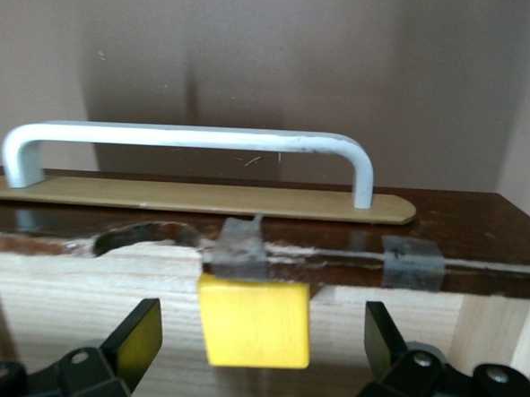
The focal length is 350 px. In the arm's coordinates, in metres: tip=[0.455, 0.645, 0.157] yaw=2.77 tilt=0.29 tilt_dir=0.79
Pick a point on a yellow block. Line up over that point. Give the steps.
Yellow block: at (256, 321)
Spot straight below the gripper: (266, 309)
Offset right in the image ≈ -0.002 m
Offset up in the image ≈ 0.005 m (measured parallel to the ground, though from here the point appears below the landing spot)
Image right, in the arm's axes = (cos(yaw), sin(yaw)) = (cos(2.77), sin(2.77)) = (-0.932, 0.363)
Image up, in the arm's axes = (-sin(yaw), cos(yaw)) = (-0.363, -0.932)
Move = offset right * image right + offset up * image up = -0.002 * (-0.932, 0.363) + 0.005 * (-0.363, -0.932) = (0.000, -0.005) m
Target = tip + move = (0.455, 0.645) + (0.000, -0.005) = (0.455, 0.640) m
Length of the move = sqrt(0.000^2 + (-0.005)^2) = 0.005 m
Lined up already (within 0.02 m)? 0.005 < 0.02, so yes
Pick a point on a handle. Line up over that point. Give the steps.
Handle: at (21, 151)
Spot straight below the gripper: (266, 309)
Offset right in the image ≈ -0.110 m
Offset up in the image ≈ 0.073 m
Image right, in the arm's axes = (cos(yaw), sin(yaw)) = (cos(2.77), sin(2.77)) = (-0.932, 0.363)
Image up, in the arm's axes = (-sin(yaw), cos(yaw)) = (-0.363, -0.932)
Move = offset right * image right + offset up * image up = -0.110 * (-0.932, 0.363) + 0.073 * (-0.363, -0.932) = (0.076, -0.108) m
Target = tip + move = (0.455, 0.645) + (0.076, -0.108) = (0.531, 0.537) m
Length of the move = sqrt(0.076^2 + (-0.108)^2) = 0.132 m
Lined up already (within 0.02 m)? 0.132 >= 0.02, so no
